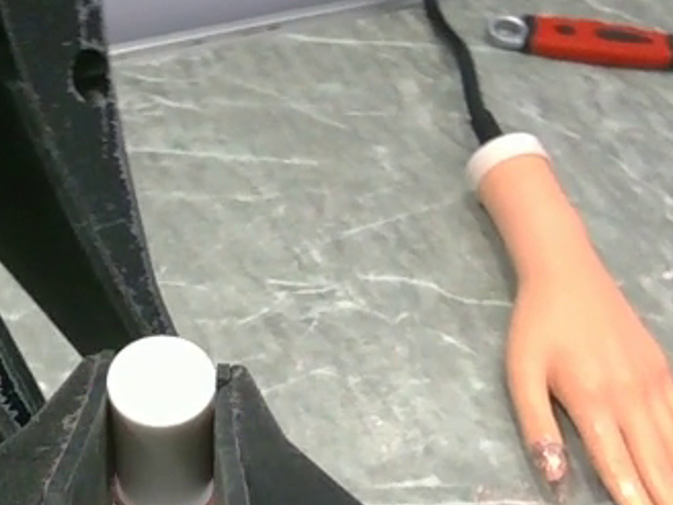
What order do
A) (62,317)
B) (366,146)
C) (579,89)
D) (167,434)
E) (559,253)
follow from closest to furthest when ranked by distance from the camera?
1. (167,434)
2. (62,317)
3. (559,253)
4. (366,146)
5. (579,89)

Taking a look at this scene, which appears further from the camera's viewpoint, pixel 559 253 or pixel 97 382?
pixel 559 253

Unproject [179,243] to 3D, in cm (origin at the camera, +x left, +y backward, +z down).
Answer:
(9.8, -54.4, -0.6)

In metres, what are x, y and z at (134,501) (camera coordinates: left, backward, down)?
(0.031, -0.133, 0.038)

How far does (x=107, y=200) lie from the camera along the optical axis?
0.147 m

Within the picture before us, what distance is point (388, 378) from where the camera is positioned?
1.650ft

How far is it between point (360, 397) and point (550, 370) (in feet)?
0.330

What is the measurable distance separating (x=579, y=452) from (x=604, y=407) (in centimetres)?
3.0

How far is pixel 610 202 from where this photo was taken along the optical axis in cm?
60.5

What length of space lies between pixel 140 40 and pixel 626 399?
16.66 inches

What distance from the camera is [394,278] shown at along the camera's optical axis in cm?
54.7

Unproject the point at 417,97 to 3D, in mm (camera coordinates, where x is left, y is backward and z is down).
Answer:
(-54, -646, -109)

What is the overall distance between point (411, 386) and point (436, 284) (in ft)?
0.241

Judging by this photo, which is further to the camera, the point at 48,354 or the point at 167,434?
the point at 48,354

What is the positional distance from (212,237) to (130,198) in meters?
0.402

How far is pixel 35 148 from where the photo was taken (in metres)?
0.140

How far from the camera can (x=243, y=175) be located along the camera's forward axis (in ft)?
1.915

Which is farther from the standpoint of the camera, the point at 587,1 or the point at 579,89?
the point at 587,1

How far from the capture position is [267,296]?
1.729ft

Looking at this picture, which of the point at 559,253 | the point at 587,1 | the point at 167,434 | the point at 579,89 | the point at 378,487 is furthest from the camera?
the point at 587,1

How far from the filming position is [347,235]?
56.2 centimetres

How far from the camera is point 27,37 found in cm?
13.1

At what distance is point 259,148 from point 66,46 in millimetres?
464
